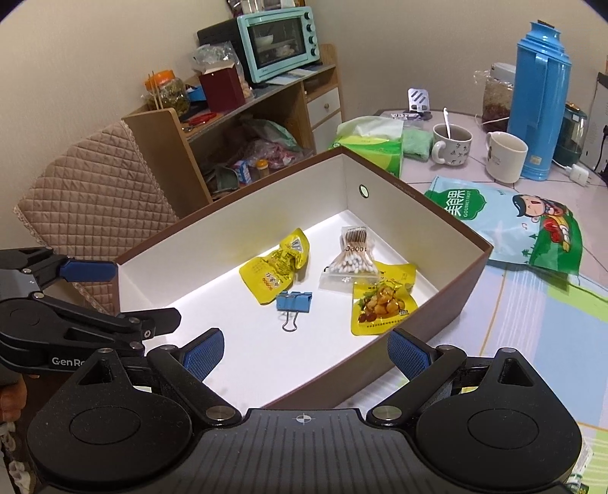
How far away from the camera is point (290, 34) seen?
0.935 m

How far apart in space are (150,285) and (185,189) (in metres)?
0.612

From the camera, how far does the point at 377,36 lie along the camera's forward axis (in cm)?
91.1

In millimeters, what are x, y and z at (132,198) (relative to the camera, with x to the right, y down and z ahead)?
(-534, -202, 759)

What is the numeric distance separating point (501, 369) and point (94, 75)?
119.7 centimetres

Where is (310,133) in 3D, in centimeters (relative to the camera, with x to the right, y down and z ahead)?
(3.5, -57.7, 117.0)

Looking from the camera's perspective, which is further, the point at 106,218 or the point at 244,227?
the point at 106,218

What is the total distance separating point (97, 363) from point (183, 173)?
85.5 cm

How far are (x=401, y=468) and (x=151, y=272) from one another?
37.1 centimetres

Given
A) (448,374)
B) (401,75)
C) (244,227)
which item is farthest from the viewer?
(401,75)

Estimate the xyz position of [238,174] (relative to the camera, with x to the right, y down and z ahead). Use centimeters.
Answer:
(-25.3, -35.6, 107.7)

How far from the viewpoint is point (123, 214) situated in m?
0.750

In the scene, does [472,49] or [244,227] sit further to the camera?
[472,49]

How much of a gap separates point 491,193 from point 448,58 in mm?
915

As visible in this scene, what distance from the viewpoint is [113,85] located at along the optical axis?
0.707 metres

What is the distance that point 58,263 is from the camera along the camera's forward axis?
16.0cm

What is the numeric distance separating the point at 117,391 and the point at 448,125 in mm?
661

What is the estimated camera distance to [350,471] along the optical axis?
39 millimetres

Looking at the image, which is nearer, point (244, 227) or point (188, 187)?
point (244, 227)

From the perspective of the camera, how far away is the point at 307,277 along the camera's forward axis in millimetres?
382

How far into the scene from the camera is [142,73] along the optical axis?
2.539 feet

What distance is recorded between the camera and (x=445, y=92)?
0.960 metres

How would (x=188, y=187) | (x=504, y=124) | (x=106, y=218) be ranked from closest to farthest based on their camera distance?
(x=504, y=124), (x=106, y=218), (x=188, y=187)
